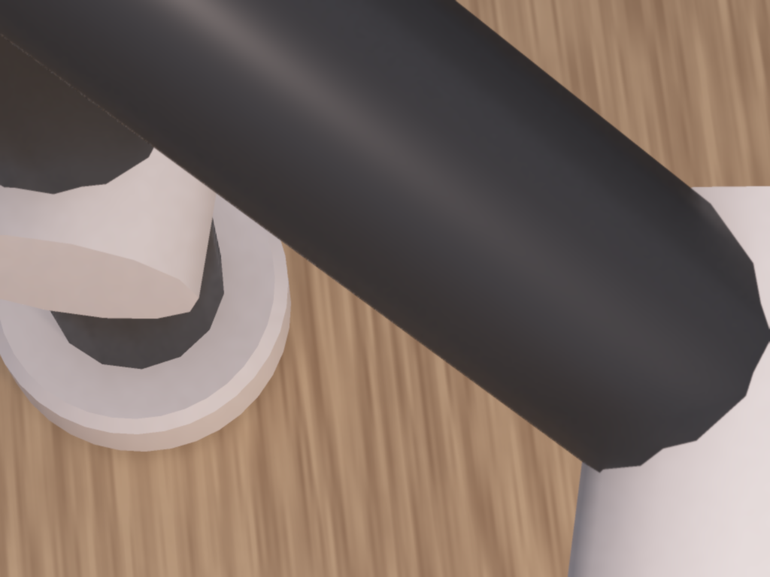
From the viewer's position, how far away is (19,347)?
806 millimetres

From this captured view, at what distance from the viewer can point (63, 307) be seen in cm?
68.9

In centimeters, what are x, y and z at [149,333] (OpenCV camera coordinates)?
(-7.0, 1.3, 76.8)

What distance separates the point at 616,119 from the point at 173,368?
0.175 meters

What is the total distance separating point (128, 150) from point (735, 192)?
18.1 cm

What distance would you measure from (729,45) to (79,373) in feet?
0.808

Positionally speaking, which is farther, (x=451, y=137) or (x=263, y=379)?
(x=263, y=379)

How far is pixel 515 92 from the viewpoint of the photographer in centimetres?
47.2

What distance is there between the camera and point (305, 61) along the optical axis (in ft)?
1.479

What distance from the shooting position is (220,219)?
0.817 m

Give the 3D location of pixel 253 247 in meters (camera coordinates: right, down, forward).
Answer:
(-0.041, -0.013, 0.815)

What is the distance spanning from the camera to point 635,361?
480 mm

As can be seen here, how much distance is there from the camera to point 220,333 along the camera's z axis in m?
0.808

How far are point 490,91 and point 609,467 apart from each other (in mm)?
82

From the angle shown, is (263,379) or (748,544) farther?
(263,379)

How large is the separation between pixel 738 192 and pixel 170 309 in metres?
0.215

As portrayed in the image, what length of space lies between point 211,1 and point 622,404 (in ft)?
0.362

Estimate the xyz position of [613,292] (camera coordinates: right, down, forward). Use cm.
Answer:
(4.2, 0.1, 47.5)

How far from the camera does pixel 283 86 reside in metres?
0.452

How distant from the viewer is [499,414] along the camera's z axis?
2.746ft
